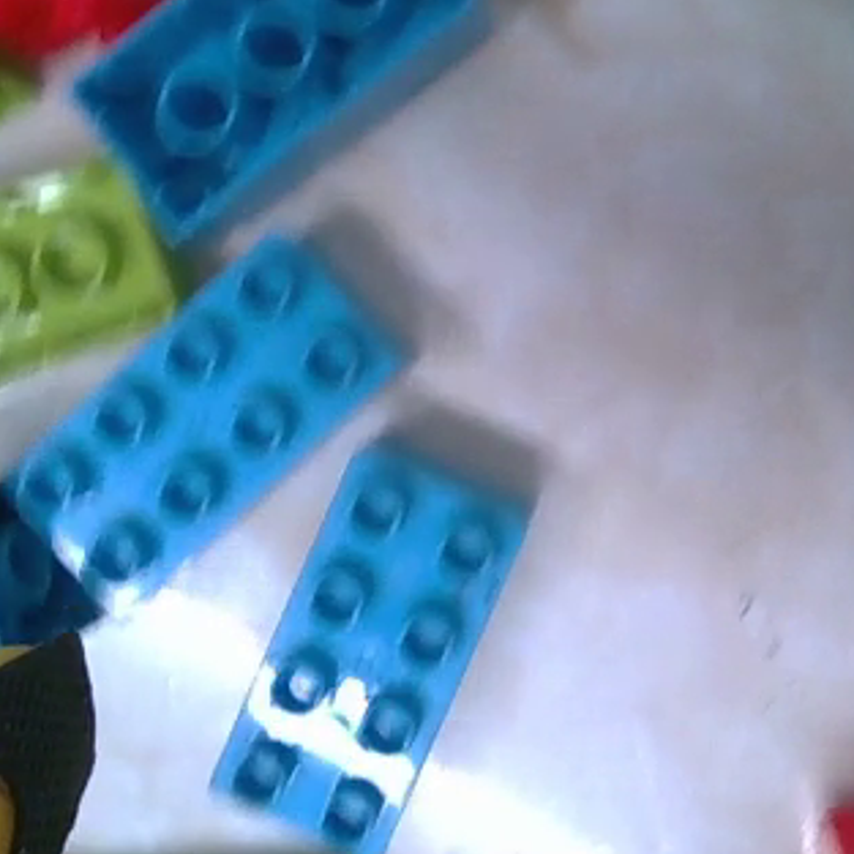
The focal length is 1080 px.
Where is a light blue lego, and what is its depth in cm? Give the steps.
Location: (274, 353)
Edges: (54, 551), (345, 291)
Size in pixels = sqrt((345 - 54)^2 + (551 - 291)^2) = 390 px
True size ≈ 6.5 cm
Depth = focal length * true size / size in pixels = 1080 * 6.5 / 390 = 18.0 cm
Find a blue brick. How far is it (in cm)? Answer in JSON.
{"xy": [274, 58], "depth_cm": 17.7}
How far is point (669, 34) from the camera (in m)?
0.195
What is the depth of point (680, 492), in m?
0.195
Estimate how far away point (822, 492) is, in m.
0.195
